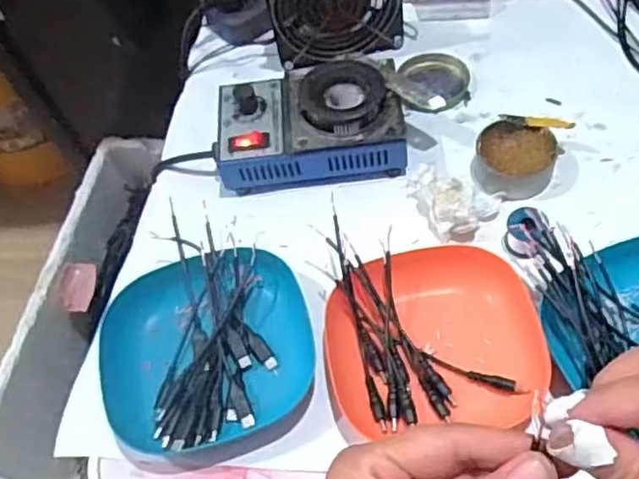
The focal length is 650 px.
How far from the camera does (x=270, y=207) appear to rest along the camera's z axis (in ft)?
1.798

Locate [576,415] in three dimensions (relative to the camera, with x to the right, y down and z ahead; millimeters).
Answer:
(87, 60, 212)

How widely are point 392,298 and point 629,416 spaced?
26.7 centimetres

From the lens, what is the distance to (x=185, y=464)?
421 mm

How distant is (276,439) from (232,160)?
21.8cm

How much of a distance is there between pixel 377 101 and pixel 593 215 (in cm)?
19.3

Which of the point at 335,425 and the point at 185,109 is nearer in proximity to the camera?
the point at 335,425

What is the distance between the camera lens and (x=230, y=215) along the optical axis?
0.541 m

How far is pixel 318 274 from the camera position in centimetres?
49.8

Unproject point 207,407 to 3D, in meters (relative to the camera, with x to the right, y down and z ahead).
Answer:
(-0.072, 0.110, 0.432)

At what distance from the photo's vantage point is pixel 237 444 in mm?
424

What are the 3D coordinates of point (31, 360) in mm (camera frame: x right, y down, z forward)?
(-354, 151, 849)

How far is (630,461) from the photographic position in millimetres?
205

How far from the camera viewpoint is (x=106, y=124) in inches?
40.81

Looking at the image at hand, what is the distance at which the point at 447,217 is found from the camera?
18.92 inches

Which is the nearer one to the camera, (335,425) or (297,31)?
(335,425)

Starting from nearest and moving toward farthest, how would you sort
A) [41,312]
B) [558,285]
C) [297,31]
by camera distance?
1. [558,285]
2. [297,31]
3. [41,312]

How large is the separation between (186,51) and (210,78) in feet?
0.166

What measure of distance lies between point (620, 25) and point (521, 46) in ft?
0.323

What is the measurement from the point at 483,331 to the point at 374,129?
0.595 ft

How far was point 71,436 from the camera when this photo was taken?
450 millimetres

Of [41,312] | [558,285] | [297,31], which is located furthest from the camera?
[41,312]

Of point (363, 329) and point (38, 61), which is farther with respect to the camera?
point (38, 61)
